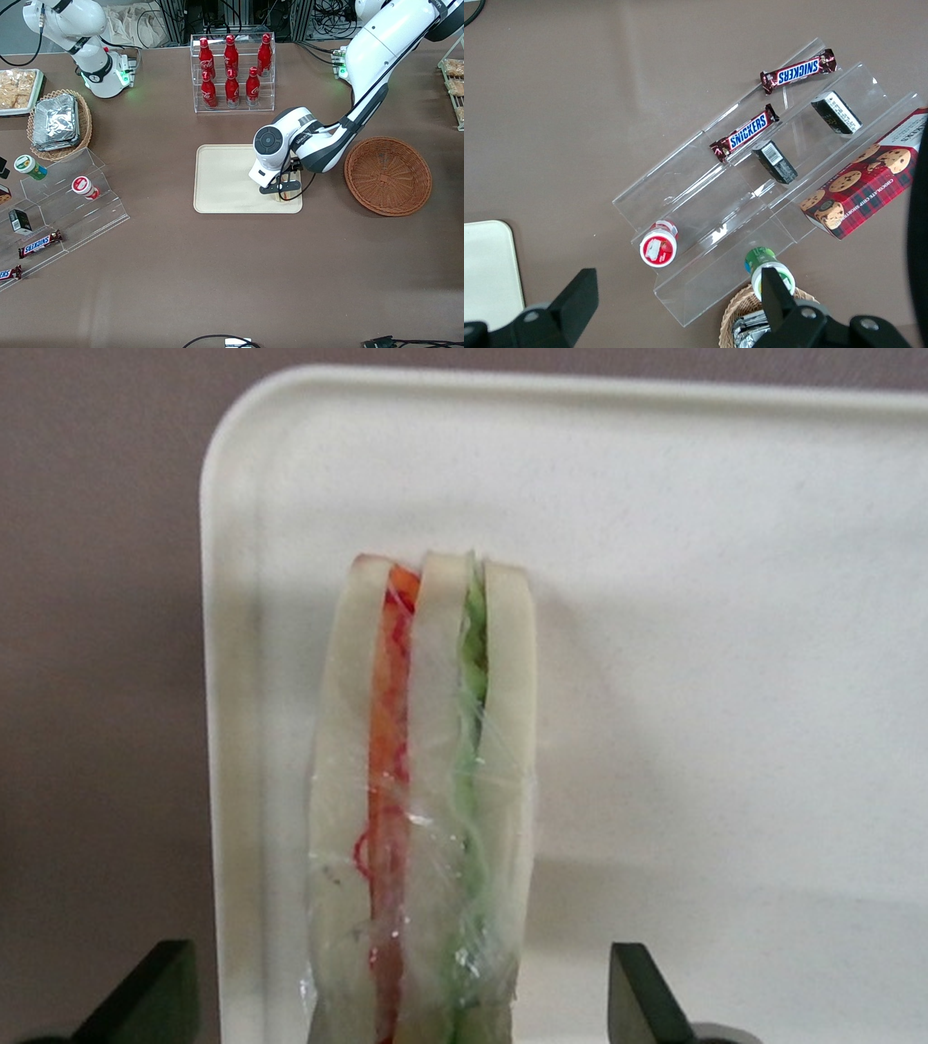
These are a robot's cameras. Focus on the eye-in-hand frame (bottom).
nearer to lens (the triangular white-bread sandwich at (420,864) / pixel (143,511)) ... the triangular white-bread sandwich at (420,864)
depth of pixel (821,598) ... 0.17 meters
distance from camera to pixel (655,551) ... 0.18 meters
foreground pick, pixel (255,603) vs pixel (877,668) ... pixel (877,668)
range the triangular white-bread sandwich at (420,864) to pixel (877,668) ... 0.12 meters
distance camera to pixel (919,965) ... 0.19 meters
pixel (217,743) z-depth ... 0.21 meters
